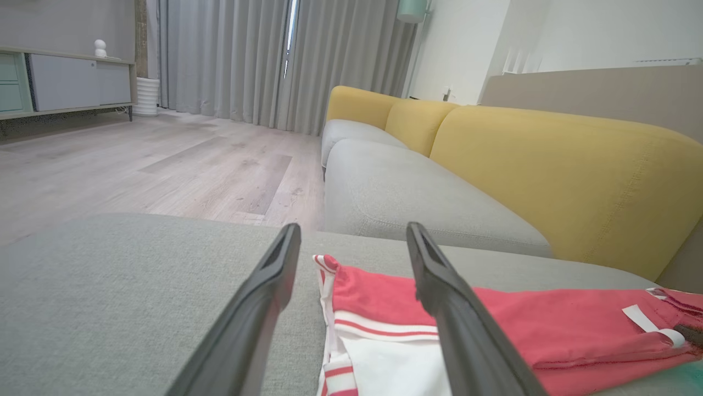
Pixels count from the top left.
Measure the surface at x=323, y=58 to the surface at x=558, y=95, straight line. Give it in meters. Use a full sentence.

The segment joining the surface at x=323, y=58 and the surface at x=558, y=95 has a length of 2.783 m.

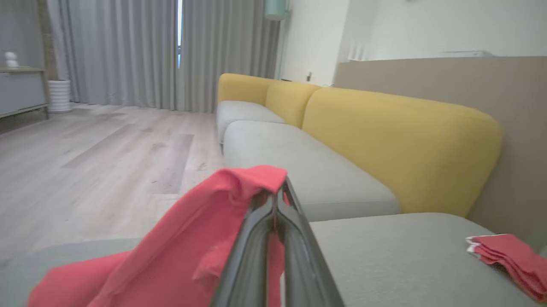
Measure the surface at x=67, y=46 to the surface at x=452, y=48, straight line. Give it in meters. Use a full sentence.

The segment joining the surface at x=67, y=46 and the surface at x=452, y=48 has a length of 4.140 m.

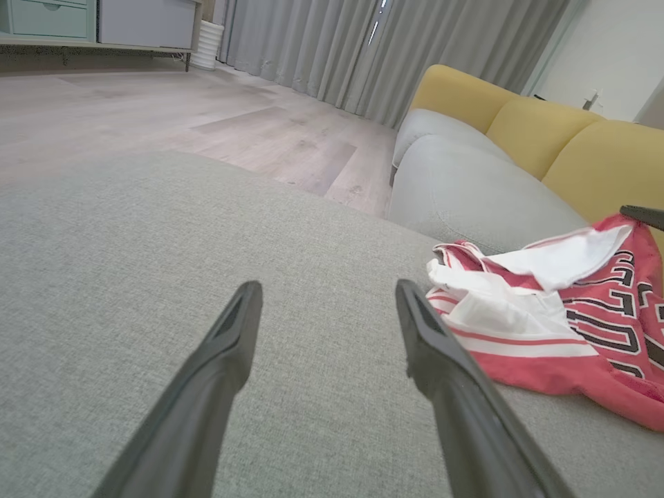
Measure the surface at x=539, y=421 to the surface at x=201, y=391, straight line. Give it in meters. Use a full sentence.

The segment joining the surface at x=539, y=421 and the surface at x=201, y=391 has a length of 0.237 m.

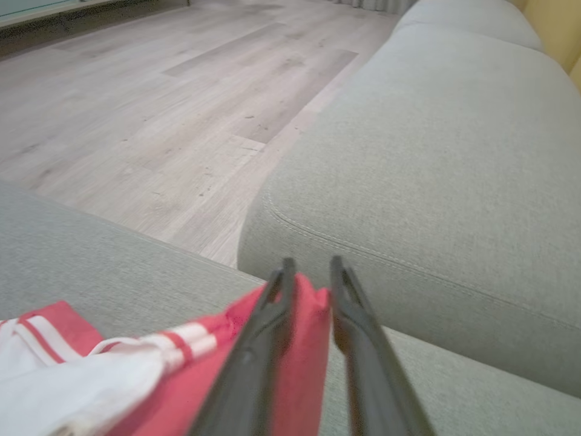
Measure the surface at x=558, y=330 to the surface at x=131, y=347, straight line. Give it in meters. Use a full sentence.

The segment joining the surface at x=558, y=330 and the surface at x=131, y=347 has a length of 0.365 m.

